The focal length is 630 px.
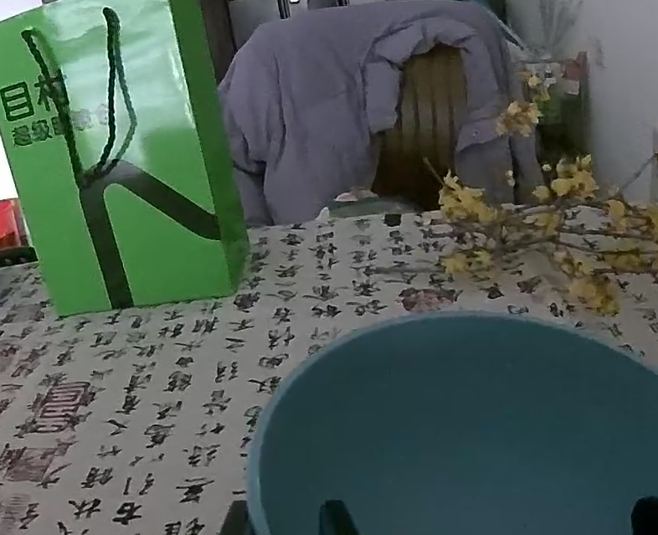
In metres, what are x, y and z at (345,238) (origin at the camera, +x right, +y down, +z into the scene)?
(0.016, -0.029, 0.610)

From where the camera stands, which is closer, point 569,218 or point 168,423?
point 168,423

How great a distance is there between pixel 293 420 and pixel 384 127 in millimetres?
993

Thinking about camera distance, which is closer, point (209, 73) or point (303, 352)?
point (303, 352)

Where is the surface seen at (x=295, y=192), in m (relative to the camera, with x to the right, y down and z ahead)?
(-0.061, -0.138, 1.151)

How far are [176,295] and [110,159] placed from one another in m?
0.133

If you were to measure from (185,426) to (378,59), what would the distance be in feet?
2.926

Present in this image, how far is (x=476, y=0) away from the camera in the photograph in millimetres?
2574

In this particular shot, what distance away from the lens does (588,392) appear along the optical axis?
8.42 inches

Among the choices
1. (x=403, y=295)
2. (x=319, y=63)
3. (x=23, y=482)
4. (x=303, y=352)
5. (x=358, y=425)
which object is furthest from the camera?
(x=319, y=63)

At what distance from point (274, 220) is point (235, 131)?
0.186 meters

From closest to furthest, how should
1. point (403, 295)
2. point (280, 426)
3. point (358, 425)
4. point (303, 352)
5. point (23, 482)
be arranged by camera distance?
point (280, 426) → point (358, 425) → point (23, 482) → point (303, 352) → point (403, 295)

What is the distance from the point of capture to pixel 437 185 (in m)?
1.139

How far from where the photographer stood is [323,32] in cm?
112.1

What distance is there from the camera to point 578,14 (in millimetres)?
1860

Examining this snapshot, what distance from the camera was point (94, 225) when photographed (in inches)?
20.17

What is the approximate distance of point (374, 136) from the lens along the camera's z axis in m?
1.141

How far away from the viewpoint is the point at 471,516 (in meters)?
0.222

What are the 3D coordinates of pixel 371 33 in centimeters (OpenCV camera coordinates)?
(8.2, -44.0, 111.7)

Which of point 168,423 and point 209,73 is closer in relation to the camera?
point 168,423

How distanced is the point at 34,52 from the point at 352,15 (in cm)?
79.7

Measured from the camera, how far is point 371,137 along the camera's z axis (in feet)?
3.750

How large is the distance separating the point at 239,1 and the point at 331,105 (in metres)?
3.970
